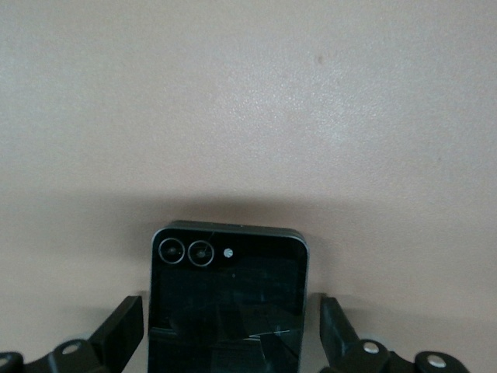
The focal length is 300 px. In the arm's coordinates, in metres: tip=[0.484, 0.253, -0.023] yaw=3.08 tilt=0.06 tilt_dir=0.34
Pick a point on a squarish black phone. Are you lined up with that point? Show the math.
Squarish black phone: pixel (225, 300)
Spot straight below the gripper: (232, 303)
Offset right in the picture ≈ 0.000 m
Offset up in the picture ≈ 0.016 m
Picture right, in the arm's axes = (cos(yaw), sin(yaw)) = (cos(3.08), sin(3.08)) = (-0.998, 0.062)
Picture up, in the arm's axes = (-sin(yaw), cos(yaw)) = (-0.062, -0.998)
Move = offset right · picture right + offset up · picture up = 0.000 · (-0.998, 0.062) + 0.016 · (-0.062, -0.998) = (-0.001, -0.016) m
New position = tip + move = (0.484, 0.253) + (-0.001, -0.016) = (0.483, 0.237) m
Distance to move = √((-0.001)² + (-0.016)²) = 0.016 m
Lined up (within 0.02 m)? 0.016 < 0.02, so yes
